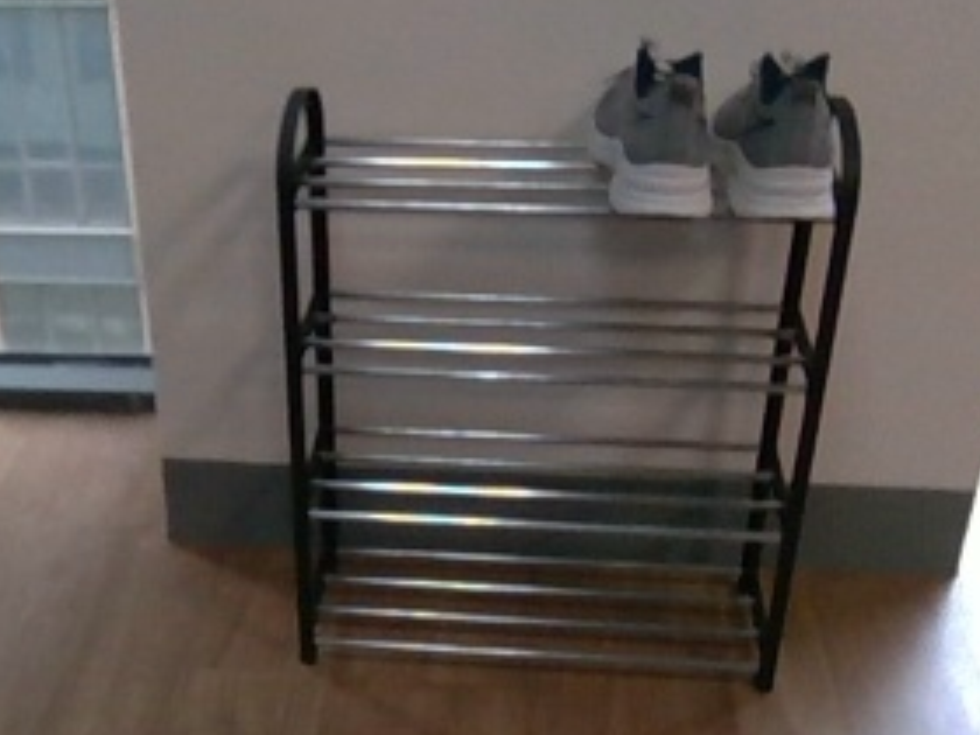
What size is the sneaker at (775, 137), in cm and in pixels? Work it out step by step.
True size ≈ 12.9 cm
Edge pixels: (775, 57), (775, 215)
Apparent size = 215 - 57 = 158 px
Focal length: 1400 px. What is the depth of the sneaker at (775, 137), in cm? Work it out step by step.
Distance from the camera = focal length · true size / apparent size = 1400 · 12.9 / 158 = 114.3 cm
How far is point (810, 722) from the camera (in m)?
1.30
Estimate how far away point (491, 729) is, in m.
1.29
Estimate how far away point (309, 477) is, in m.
1.44
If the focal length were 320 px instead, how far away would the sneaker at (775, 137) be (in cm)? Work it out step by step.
Distance from the camera = focal length · true size / apparent size = 320 · 12.9 / 158 = 26.1 cm
